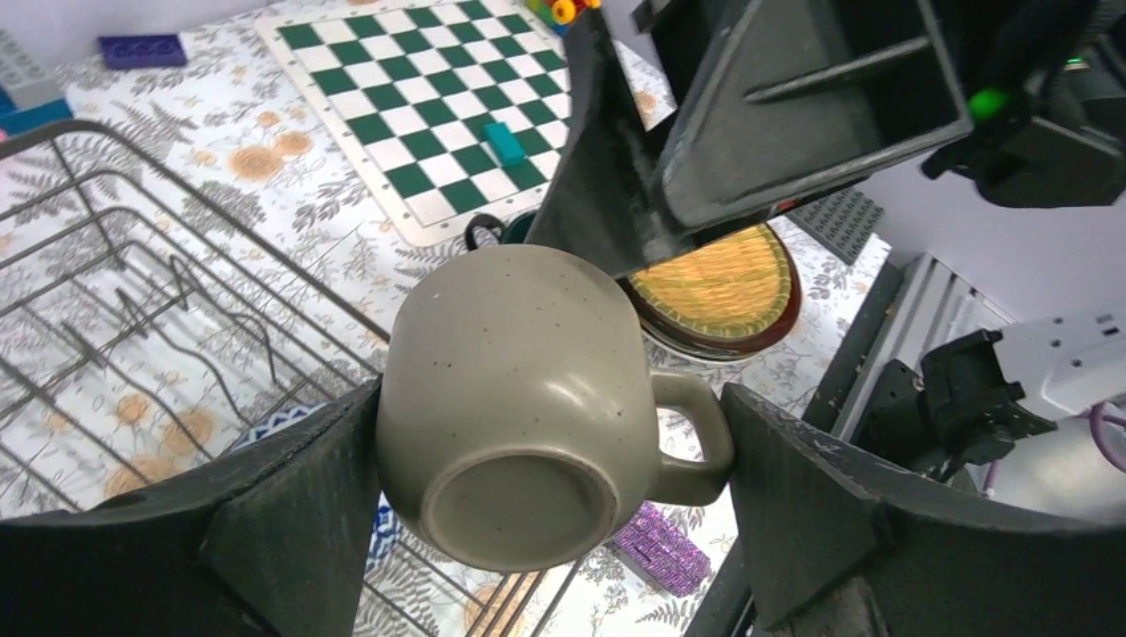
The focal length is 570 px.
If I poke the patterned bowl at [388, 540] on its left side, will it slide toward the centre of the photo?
yes
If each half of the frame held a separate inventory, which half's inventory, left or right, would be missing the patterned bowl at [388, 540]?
right
